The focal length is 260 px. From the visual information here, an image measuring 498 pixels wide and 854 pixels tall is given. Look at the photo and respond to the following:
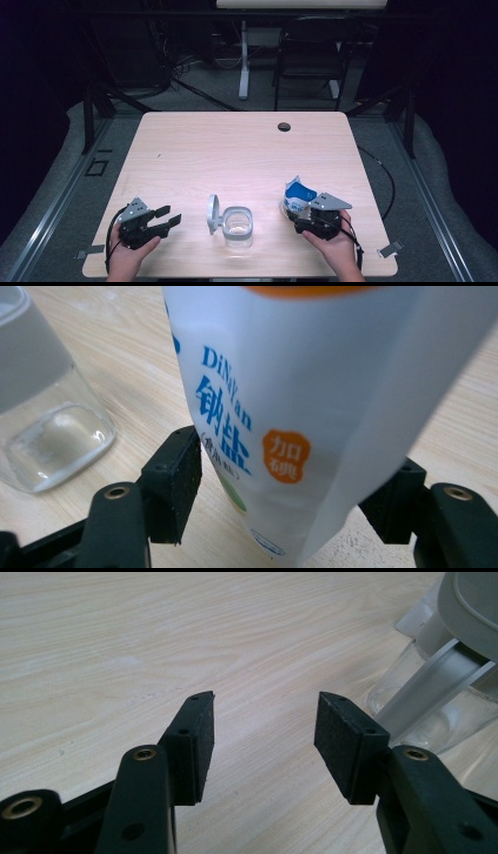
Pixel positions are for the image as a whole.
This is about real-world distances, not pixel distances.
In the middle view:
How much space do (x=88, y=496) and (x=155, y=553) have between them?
62mm

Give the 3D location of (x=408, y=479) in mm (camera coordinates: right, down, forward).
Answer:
(44, 15, 71)

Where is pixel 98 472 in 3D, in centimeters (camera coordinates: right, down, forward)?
(-10.5, 3.2, 17.7)

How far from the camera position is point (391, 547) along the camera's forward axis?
147mm

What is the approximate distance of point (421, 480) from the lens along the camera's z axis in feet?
0.232

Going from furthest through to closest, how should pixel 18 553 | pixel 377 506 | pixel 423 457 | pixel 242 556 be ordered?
pixel 423 457, pixel 242 556, pixel 377 506, pixel 18 553

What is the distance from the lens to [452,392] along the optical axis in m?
0.227

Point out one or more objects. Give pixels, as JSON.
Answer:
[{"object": "salt bag", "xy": [305, 404]}]

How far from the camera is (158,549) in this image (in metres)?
0.146

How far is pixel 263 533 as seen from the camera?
0.093 meters

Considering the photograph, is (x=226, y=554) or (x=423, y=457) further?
(x=423, y=457)

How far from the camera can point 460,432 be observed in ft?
0.652

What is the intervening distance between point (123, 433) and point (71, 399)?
6.6 cm

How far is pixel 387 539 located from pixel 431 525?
0.60 inches

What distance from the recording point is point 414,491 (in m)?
0.071

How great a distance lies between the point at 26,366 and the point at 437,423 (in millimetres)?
272

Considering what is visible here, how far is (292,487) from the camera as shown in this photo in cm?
6.0

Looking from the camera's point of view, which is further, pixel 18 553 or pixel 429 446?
pixel 429 446
